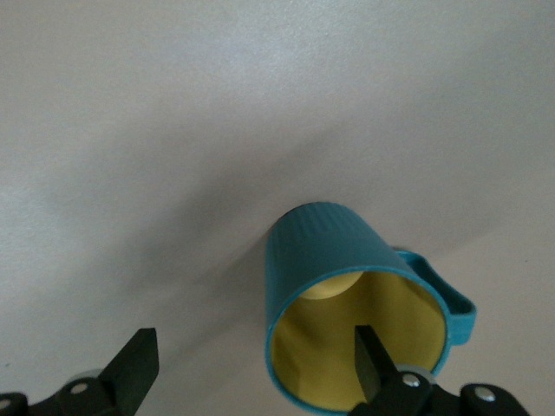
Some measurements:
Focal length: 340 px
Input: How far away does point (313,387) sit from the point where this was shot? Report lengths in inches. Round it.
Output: 7 inches
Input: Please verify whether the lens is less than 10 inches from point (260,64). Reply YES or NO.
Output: YES
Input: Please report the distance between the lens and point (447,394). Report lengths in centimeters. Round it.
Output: 10 centimeters
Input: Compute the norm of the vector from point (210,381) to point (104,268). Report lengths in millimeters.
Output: 121 millimeters
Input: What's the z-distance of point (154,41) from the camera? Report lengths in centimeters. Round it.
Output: 18 centimeters
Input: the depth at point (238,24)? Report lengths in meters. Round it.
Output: 0.18 meters
